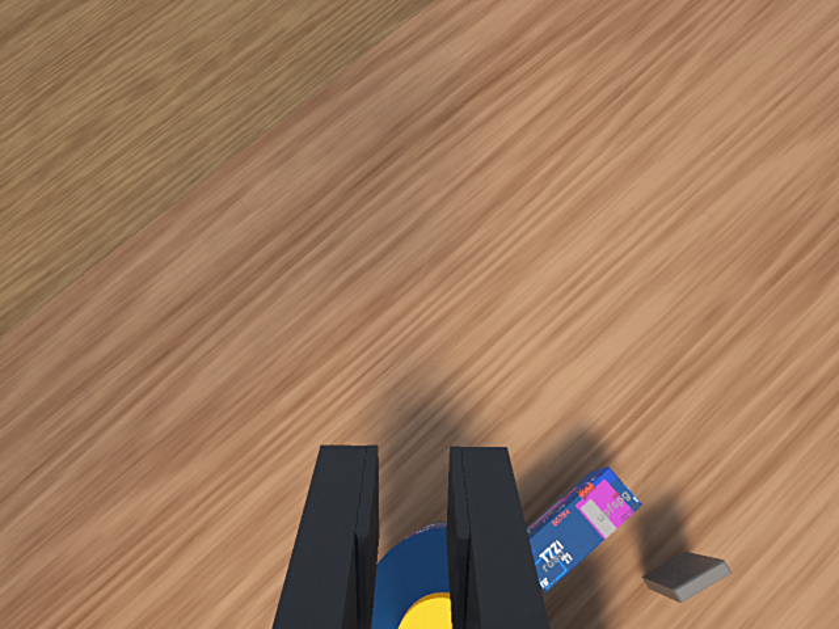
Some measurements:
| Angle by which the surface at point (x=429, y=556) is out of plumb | 34° |
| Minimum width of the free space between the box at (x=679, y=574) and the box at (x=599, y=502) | 34 millimeters |
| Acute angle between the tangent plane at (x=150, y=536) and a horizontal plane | 0° |
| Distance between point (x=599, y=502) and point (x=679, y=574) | 52 millimeters |
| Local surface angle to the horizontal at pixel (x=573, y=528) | 0° |
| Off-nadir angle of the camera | 17° |
